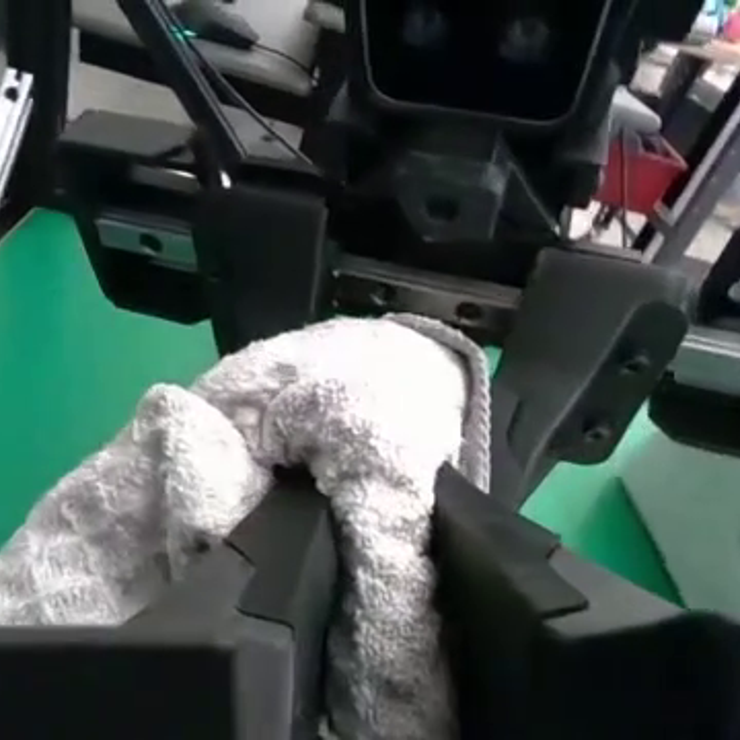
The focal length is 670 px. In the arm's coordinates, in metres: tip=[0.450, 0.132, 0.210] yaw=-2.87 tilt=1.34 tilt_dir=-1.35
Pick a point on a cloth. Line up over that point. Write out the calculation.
Cloth: pixel (297, 445)
Where the gripper would land: (368, 484)
Error right in the picture ≈ -0.014 m
Error up in the picture ≈ -0.006 m, ignoring height (the point only appears above the landing spot because of the viewpoint)
Picture right, in the arm's axes = (cos(yaw), sin(yaw)) = (cos(-2.87), sin(-2.87)) = (-0.963, -0.268)
Picture up, in the arm's axes = (-sin(yaw), cos(yaw)) = (0.268, -0.963)
Move = error right · picture right + error up · picture up = -0.014 · (-0.963, -0.268) + (-0.006) · (0.268, -0.963) = (0.012, 0.010) m
New position = tip + move = (0.450, 0.132) + (0.012, 0.010) = (0.462, 0.142) m
Length of the move = √(0.012² + 0.010²) = 0.016 m
Lined up before the move (within 0.02 m)? 0.016 < 0.02, so yes
